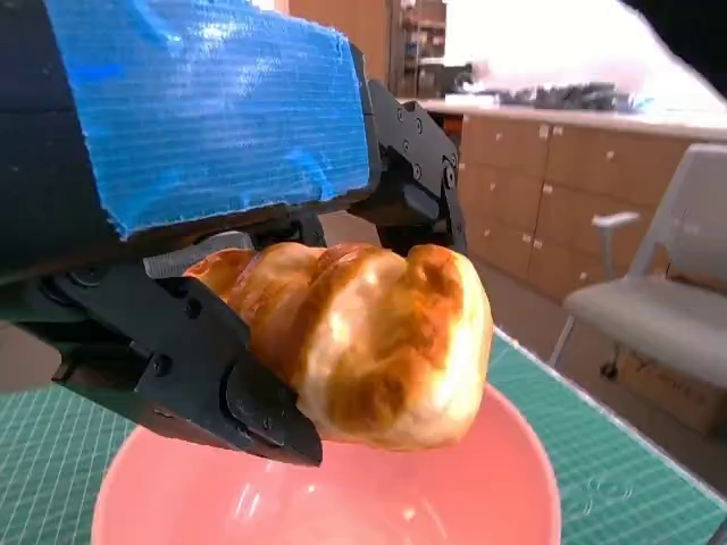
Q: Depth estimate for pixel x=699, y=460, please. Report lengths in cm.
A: The depth is 129.7 cm.
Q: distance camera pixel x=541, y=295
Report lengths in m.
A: Its depth is about 2.257 m.
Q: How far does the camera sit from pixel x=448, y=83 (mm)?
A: 3132 mm.
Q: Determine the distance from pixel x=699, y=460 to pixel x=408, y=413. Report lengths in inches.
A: Approximately 64.2 in.
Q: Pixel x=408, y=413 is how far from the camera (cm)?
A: It's roughly 10.0 cm from the lens.
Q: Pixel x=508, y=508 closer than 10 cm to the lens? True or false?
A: false
